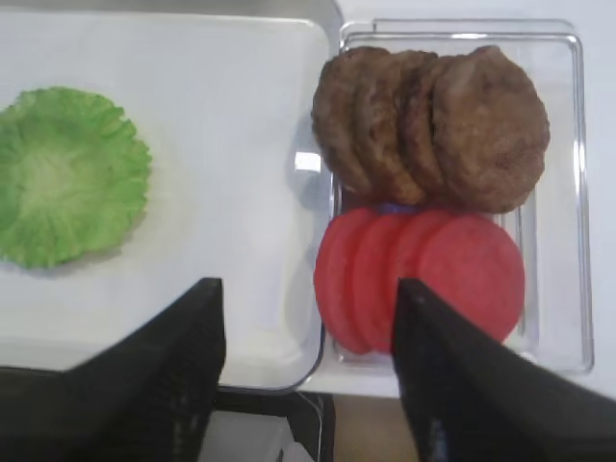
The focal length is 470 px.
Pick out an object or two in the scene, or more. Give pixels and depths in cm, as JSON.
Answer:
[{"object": "lettuce leaf", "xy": [67, 173], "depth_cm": 29.5}]

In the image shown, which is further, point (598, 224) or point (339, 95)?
point (598, 224)

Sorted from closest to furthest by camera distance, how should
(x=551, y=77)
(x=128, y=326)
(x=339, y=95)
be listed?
(x=339, y=95), (x=551, y=77), (x=128, y=326)

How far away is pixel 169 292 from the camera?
0.993 ft

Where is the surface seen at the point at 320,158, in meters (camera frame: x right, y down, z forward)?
(0.006, -0.038, 0.308)

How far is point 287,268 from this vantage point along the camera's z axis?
0.300 meters

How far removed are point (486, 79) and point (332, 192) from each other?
0.105 m

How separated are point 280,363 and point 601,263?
0.681ft

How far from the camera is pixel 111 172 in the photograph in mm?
293

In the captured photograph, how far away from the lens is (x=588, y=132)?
0.303m

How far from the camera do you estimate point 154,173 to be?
312 millimetres

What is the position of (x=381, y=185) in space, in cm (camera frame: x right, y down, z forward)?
(3.8, -1.7, 25.1)

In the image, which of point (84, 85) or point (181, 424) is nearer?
point (181, 424)

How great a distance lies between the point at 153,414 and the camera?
7.1cm

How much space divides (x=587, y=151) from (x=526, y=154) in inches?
2.51

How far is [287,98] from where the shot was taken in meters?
0.314

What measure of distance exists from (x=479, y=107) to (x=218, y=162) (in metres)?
0.164

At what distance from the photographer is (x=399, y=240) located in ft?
0.827
